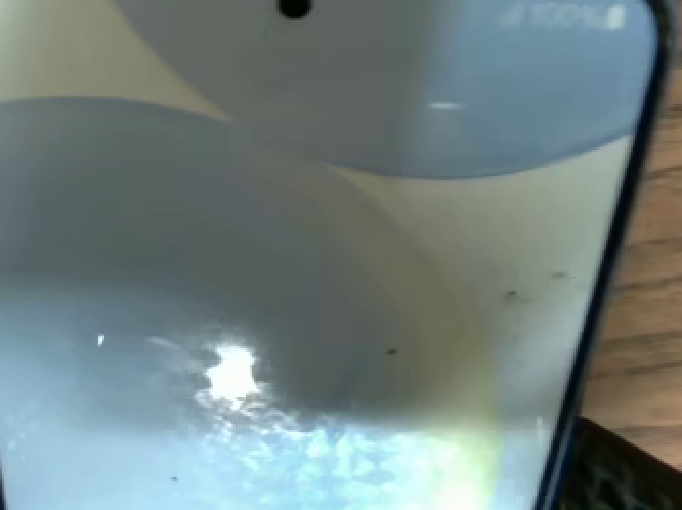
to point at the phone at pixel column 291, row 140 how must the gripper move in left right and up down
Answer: right 0.5 cm; up 4.7 cm
